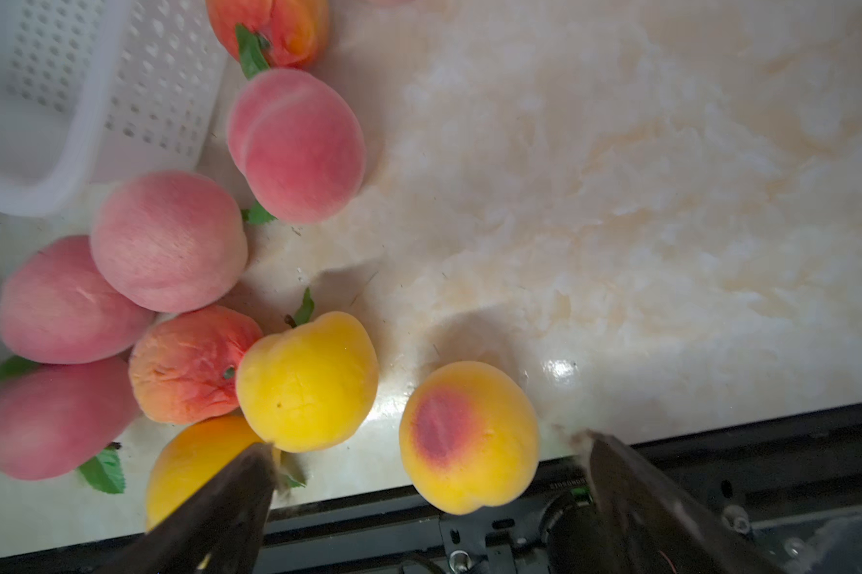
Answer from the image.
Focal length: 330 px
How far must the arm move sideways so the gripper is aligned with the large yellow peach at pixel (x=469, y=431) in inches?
right: 0.7 inches
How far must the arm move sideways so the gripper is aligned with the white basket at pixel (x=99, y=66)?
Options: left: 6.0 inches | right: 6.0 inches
left: 6.0 inches
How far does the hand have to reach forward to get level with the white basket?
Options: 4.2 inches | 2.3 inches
4.2 inches
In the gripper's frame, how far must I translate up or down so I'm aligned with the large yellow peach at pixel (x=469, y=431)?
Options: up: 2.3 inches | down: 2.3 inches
down: 2.3 inches
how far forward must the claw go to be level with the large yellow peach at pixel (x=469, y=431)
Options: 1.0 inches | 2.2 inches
2.2 inches
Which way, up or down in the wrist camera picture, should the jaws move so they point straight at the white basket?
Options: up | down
up
